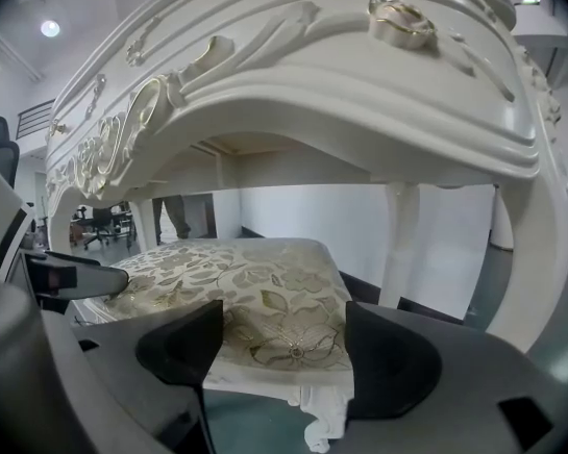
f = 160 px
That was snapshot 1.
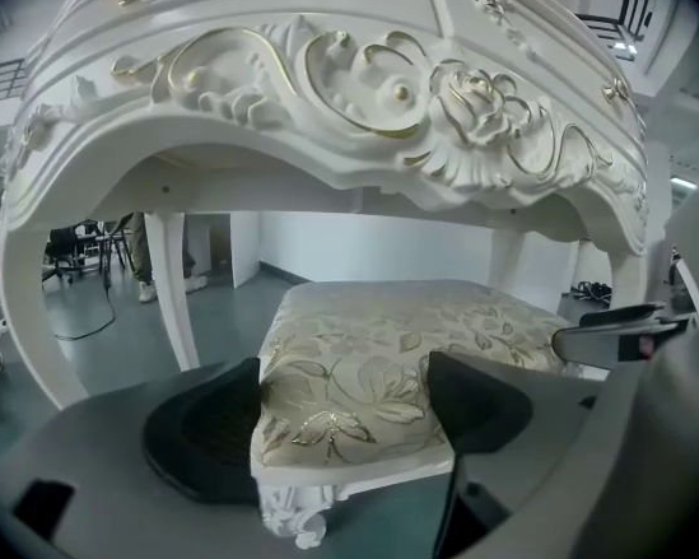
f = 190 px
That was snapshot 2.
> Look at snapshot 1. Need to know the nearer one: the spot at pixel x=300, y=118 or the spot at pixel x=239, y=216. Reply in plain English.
Closer: the spot at pixel x=300, y=118
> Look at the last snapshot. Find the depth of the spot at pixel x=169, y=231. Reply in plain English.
About 34 cm.
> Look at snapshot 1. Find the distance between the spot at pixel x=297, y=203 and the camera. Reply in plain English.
Close to 111 cm.
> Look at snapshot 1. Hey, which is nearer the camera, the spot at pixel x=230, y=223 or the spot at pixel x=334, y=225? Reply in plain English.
Looks like the spot at pixel x=334, y=225.
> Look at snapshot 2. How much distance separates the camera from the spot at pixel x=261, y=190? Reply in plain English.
30 cm or so.
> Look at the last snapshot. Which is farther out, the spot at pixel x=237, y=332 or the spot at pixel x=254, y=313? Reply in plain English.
The spot at pixel x=254, y=313 sits farther back.
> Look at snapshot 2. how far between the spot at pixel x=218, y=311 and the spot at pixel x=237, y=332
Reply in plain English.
They're about 30 cm apart.
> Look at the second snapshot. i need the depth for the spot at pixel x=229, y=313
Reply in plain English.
Close to 99 cm.
